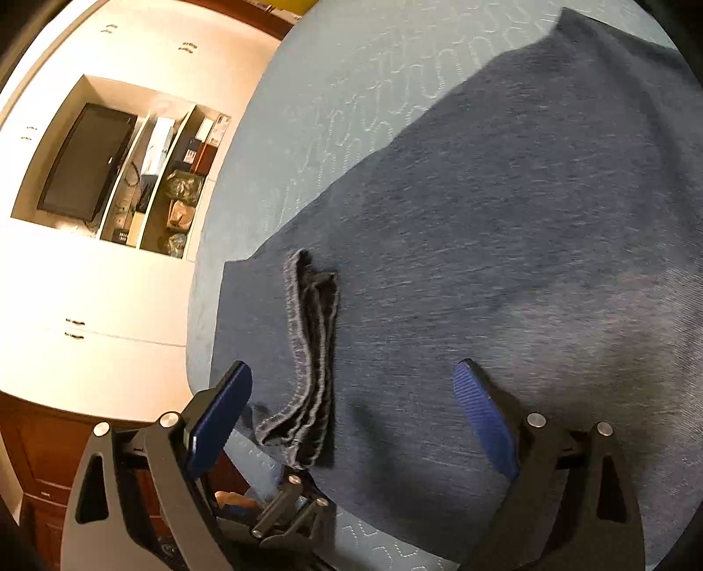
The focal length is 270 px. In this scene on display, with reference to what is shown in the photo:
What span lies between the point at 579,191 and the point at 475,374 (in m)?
0.092

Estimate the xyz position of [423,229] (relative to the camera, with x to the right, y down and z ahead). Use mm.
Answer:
(38, -34, 145)

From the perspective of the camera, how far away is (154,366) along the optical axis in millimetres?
1260

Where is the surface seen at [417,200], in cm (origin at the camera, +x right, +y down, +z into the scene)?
(3.6, -5.2, 14.8)

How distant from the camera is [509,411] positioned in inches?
2.85

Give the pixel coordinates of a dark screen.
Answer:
(83, 162)

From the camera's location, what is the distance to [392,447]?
134mm

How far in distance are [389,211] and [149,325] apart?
5.417 ft

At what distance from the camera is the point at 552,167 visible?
91mm

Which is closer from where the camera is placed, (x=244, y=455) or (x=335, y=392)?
(x=335, y=392)

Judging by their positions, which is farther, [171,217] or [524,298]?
[171,217]

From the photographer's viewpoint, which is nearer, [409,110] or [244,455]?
[409,110]

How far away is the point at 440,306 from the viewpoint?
0.131m

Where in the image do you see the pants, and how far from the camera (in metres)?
(505,219), 0.110 metres

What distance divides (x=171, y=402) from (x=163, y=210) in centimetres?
119.4

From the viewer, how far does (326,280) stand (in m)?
0.191

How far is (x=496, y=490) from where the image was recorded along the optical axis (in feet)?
0.288

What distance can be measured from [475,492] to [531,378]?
0.062 metres

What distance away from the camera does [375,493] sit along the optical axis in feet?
0.436
